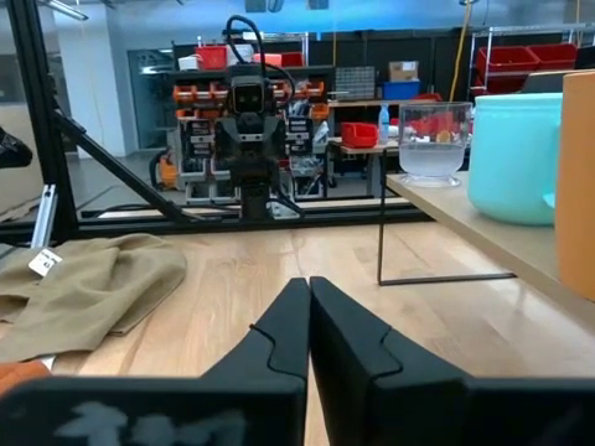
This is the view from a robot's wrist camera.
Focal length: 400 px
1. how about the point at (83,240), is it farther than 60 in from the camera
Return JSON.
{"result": false}
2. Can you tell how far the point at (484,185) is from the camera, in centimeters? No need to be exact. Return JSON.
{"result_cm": 31}
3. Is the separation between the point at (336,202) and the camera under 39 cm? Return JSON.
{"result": false}
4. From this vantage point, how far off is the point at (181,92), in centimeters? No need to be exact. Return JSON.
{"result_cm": 222}
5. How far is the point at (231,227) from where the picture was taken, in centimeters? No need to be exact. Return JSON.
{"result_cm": 75}
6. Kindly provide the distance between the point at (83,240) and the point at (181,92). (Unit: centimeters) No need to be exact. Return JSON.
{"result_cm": 171}
